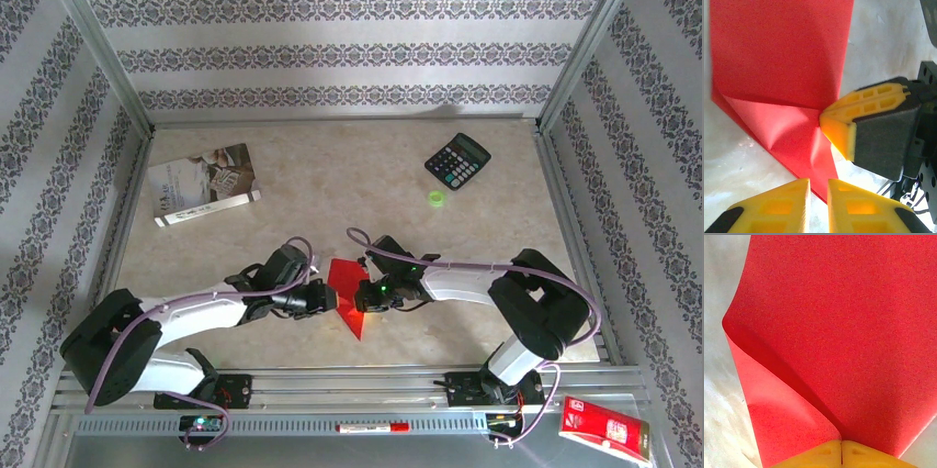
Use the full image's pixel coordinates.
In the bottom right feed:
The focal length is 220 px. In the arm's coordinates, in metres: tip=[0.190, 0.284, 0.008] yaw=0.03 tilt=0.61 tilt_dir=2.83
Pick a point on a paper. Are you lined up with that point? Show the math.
Paper: pixel (885, 332)
Going straight down, the gripper lands at: (842, 450)
Error right in the image ≈ 0.017 m
Error up in the image ≈ 0.052 m
Image right, in the arm's axes = (cos(yaw), sin(yaw)) = (cos(0.03), sin(0.03)) = (1.000, 0.030)
Image up, in the arm's axes = (-sin(yaw), cos(yaw)) = (-0.030, 1.000)
Move = error right × image right + error up × image up = 0.017 × (1.000, 0.030) + 0.052 × (-0.030, 1.000) = (0.015, 0.053) m
Target = tip + move = (0.190, 0.284) + (0.015, 0.053) = (0.205, 0.337) m
Distance to move = √(0.015² + 0.053²) = 0.055 m
Lined up (within 0.02 m)? 0.055 ≥ 0.02, so no
